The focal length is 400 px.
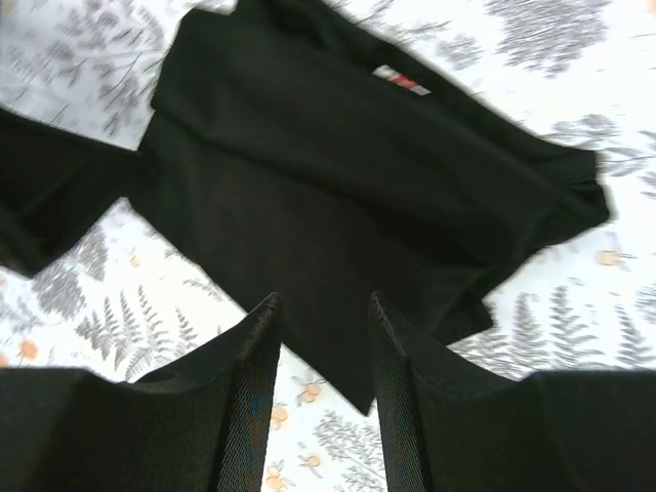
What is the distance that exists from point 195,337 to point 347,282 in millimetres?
143

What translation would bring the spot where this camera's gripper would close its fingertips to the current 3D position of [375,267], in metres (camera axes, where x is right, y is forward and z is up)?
(0.027, 0.070, 0.010)

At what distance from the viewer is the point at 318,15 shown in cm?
21.6

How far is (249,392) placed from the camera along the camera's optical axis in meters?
0.089

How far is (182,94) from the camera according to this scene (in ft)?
0.697

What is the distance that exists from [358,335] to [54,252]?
155 mm

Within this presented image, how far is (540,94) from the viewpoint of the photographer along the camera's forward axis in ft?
0.671

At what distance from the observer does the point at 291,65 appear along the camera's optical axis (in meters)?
0.199

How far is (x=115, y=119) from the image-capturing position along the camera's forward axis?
286 mm

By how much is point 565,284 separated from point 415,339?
16.1 cm

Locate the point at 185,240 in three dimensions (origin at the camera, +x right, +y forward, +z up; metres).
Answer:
(-0.088, 0.248, 0.006)

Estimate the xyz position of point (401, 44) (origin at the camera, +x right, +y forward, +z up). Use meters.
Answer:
(0.040, 0.220, 0.113)

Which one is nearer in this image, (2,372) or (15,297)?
(2,372)

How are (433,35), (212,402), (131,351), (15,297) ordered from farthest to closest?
1. (15,297)
2. (131,351)
3. (433,35)
4. (212,402)

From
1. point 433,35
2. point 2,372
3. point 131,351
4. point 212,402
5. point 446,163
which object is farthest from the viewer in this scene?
point 131,351

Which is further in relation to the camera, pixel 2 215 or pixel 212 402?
pixel 2 215

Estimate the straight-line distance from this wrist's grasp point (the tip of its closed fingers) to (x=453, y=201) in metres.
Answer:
0.085

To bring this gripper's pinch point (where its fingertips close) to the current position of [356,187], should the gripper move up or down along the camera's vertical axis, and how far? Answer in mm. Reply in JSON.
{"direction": "up", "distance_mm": 51}

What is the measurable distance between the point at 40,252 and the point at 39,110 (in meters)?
0.204

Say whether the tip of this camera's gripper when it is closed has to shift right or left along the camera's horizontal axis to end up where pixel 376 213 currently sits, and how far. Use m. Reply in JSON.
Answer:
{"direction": "right", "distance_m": 0.027}

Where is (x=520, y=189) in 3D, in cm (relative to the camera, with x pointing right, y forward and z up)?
(8.7, 18.2, 2.8)

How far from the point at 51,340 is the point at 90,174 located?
0.240m

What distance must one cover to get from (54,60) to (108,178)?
0.170 meters

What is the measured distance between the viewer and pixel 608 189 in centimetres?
20.4

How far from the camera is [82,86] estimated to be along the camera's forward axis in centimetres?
28.8

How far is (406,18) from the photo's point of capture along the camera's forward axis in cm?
21.6

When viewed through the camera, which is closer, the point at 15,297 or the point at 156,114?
the point at 156,114
